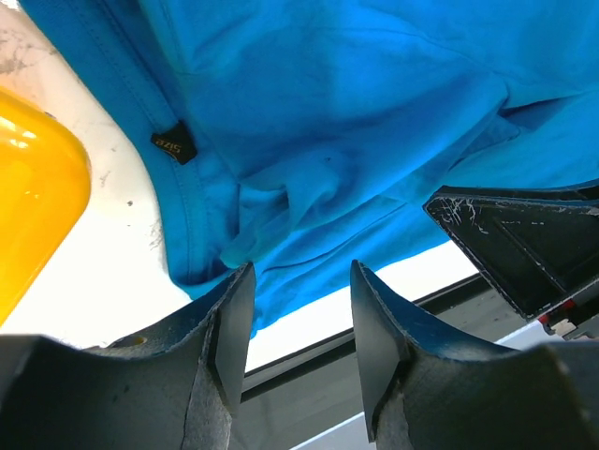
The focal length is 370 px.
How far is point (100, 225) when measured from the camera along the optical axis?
0.176m

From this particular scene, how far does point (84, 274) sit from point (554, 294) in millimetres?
240

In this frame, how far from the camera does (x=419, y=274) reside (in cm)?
31.9

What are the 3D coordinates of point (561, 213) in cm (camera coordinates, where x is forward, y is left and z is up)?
(17.9, -12.6, 0.7)

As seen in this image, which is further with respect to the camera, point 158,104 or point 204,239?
point 204,239

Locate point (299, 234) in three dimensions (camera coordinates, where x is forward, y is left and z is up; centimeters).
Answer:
(21.8, 0.3, -0.5)

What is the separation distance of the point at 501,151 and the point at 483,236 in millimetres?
99

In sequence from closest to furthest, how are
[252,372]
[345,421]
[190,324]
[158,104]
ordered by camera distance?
1. [190,324]
2. [158,104]
3. [252,372]
4. [345,421]

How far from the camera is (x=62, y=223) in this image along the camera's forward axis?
107 mm

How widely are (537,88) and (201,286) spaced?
24.1cm

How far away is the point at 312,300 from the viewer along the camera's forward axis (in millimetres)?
262

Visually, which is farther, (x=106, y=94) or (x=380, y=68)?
(x=380, y=68)

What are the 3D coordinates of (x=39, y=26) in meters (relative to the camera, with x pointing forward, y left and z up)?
(0.126, 0.092, 0.069)

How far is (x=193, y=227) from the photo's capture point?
19.4 cm

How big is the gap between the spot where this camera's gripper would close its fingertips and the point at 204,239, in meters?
0.074

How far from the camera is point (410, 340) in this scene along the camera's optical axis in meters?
0.076

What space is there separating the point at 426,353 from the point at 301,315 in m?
0.222

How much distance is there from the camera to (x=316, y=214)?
0.605 feet

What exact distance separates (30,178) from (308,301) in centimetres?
19.1

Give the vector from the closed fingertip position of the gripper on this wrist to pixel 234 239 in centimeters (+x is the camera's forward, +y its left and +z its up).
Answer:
(5.4, 3.7, 1.2)

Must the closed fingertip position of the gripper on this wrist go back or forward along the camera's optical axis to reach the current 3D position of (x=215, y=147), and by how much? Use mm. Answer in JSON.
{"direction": "forward", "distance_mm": 26}

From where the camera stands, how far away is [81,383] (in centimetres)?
4.1

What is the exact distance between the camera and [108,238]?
0.181 metres

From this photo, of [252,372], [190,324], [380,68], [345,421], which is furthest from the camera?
[345,421]

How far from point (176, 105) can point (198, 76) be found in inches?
1.11

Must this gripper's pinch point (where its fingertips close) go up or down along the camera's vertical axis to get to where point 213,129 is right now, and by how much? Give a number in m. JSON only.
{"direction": "up", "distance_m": 0.063}

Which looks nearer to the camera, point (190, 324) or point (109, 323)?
point (190, 324)
